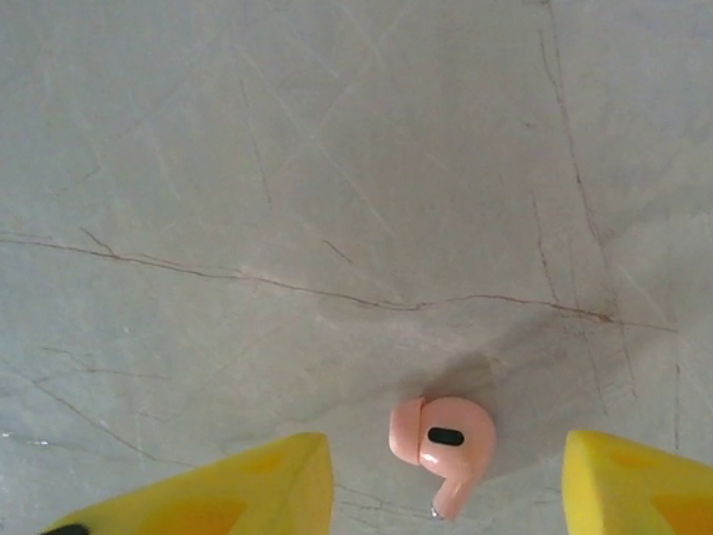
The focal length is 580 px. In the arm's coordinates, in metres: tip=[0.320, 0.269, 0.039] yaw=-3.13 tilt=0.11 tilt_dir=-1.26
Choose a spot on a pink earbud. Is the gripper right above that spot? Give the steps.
Pink earbud: pixel (444, 434)
Where the gripper would land: (447, 371)
Offset right in the picture ≈ 0.000 m
Offset up in the picture ≈ -0.010 m
Picture right, in the arm's axes = (cos(yaw), sin(yaw)) = (cos(-3.13), sin(-3.13)) = (-1.000, -0.012)
Picture up, in the arm's axes = (-sin(yaw), cos(yaw)) = (0.012, -1.000)
Move = offset right × picture right + offset up × picture up = 0.000 × (-1.000, -0.012) + (-0.010) × (0.012, -1.000) = (0.000, 0.010) m
Goal = tip + move = (0.320, 0.269) + (0.000, 0.010) = (0.320, 0.279) m
Length of the move = √(0.000² + 0.010²) = 0.010 m
Lined up (within 0.02 m)? 0.010 < 0.02, so yes
